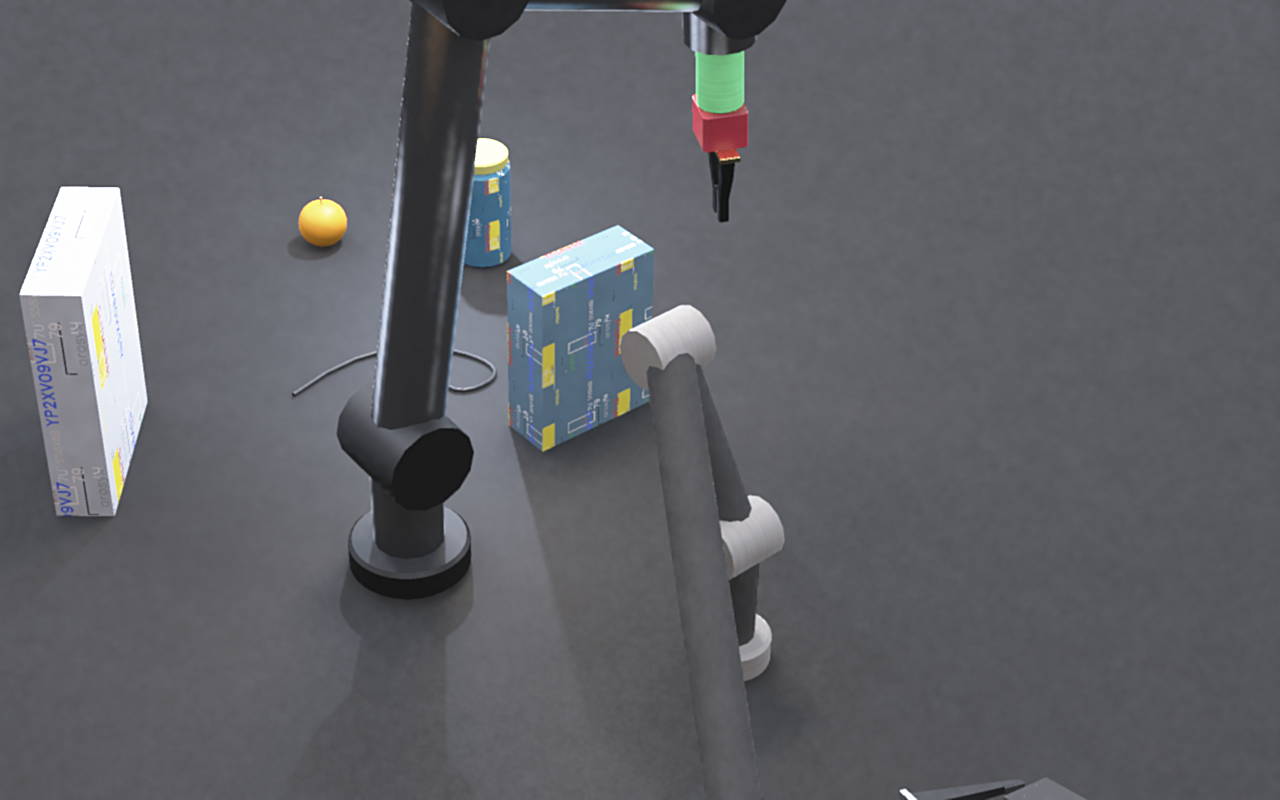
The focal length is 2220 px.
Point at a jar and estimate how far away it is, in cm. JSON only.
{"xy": [489, 208], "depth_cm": 270.6}
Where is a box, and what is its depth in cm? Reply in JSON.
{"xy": [575, 335], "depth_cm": 240.6}
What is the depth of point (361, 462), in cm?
220.4
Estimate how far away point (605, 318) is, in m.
2.425
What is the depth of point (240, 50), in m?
3.210
